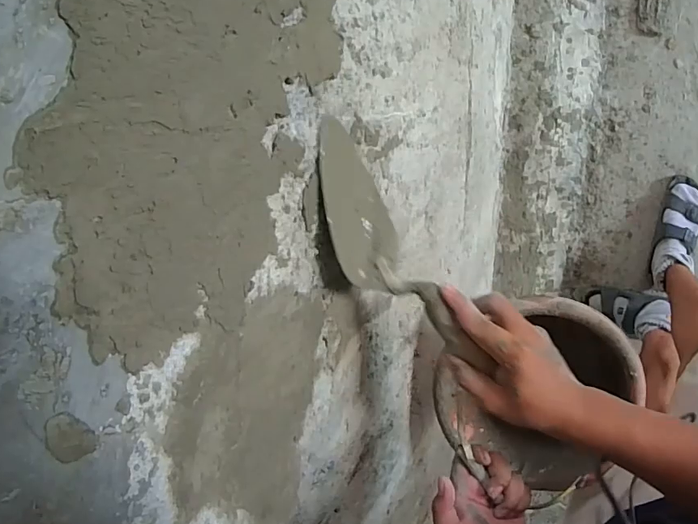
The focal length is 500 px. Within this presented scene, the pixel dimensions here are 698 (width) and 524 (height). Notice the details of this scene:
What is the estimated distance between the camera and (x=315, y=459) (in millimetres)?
495

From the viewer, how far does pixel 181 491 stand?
326mm

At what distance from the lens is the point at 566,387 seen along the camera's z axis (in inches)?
15.46

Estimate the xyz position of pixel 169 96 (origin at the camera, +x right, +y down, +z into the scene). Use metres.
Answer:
(-0.106, -0.091, 0.264)

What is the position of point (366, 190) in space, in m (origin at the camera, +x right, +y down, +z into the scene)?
(0.015, -0.064, 0.450)

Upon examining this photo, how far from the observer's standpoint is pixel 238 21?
296mm

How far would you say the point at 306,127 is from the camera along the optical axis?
0.396m

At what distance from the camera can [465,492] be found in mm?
453

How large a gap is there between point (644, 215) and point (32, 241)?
119.5 cm

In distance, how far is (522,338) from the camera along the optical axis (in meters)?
0.406

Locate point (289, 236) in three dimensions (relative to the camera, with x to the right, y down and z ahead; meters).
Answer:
(-0.048, -0.020, 0.397)

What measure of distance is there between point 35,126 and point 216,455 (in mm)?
265

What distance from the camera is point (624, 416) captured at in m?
0.373

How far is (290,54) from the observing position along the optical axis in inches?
13.88

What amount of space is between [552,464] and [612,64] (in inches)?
34.91

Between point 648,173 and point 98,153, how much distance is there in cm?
114.0
